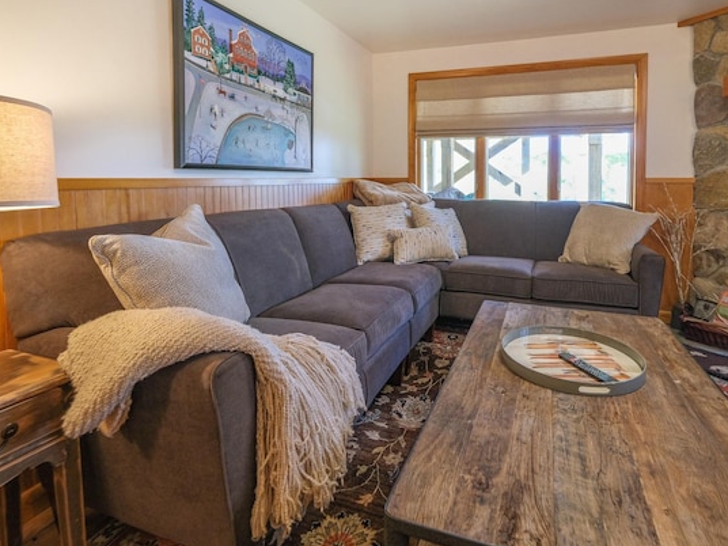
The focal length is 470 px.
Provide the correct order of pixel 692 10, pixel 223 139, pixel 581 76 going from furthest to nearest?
pixel 581 76
pixel 692 10
pixel 223 139

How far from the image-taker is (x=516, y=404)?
116cm

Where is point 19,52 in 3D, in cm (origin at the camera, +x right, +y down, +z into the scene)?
(-107, -68, 152)

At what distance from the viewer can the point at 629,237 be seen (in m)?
2.90

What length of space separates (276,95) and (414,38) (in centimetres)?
155

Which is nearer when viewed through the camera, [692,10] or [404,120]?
[692,10]

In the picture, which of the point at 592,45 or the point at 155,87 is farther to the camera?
the point at 592,45

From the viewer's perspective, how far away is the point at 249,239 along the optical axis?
213 cm

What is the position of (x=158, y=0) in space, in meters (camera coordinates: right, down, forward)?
(-0.85, -1.13, 2.00)

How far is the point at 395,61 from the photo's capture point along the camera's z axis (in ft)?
13.5

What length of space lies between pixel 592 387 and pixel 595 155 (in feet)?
10.1

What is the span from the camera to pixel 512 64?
12.4 ft

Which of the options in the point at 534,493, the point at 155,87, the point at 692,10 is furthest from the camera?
the point at 692,10

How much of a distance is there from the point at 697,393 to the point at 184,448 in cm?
129

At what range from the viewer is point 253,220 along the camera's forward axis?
2247 mm

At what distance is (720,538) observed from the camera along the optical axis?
0.72m

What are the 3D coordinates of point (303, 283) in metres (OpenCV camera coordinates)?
(-0.30, 0.05, 2.39)

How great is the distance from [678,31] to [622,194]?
118 centimetres

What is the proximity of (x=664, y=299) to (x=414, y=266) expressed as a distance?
6.71 feet

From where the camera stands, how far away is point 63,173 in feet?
5.54

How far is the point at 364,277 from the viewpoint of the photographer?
2.61 m

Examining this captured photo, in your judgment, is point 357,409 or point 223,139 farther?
point 223,139

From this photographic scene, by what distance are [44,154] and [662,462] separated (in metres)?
1.52
